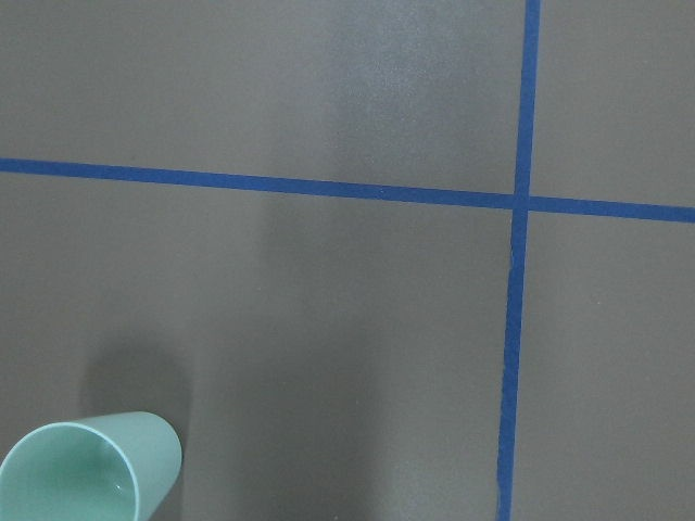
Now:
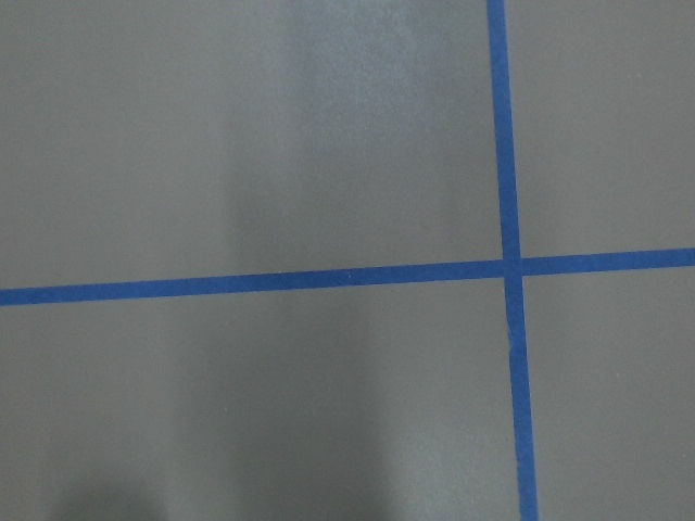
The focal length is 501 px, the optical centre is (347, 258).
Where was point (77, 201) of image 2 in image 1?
[159, 99]
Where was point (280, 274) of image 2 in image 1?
[323, 181]
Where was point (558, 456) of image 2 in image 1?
[540, 366]
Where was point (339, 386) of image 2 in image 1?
[359, 283]
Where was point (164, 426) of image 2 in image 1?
[203, 297]
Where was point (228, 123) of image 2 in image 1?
[298, 52]
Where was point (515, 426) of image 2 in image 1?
[506, 335]
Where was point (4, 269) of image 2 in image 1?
[87, 147]
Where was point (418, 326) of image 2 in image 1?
[434, 240]
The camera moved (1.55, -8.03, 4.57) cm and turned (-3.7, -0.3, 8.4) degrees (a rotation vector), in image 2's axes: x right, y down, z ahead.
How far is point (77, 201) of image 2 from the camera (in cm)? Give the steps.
Same point in image 1: (159, 99)
Lens distortion: small
Without the rotation = (159, 99) rotated by (3.7, 0.3, -8.4) degrees = (134, 93)
Disparity in y = 93 - 201 = -108 px
Pixels from centre = 93 - 258 = -165 px
Depth = (focal length × move down - pixels from centre × move ahead) / disparity = (501 × (-8.03) - (-165) × 4.57) / (-108) = (-4023.03 - (-754.05)) / (-108) = -3268.98 / (-108) = 30.3 cm
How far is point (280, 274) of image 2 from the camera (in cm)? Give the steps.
Same point in image 1: (323, 181)
Lens distortion: small
Without the rotation = (323, 181) rotated by (3.7, 0.3, -8.4) degrees = (312, 152)
Disparity in y = 152 - 274 = -122 px
Pixels from centre = 152 - 258 = -106 px
Depth = (focal length × move down - pixels from centre × move ahead) / disparity = (501 × (-8.03) - (-106) × 4.57) / (-122) = (-4023.03 - (-484.42)) / (-122) = -3538.61 / (-122) = 29.0 cm
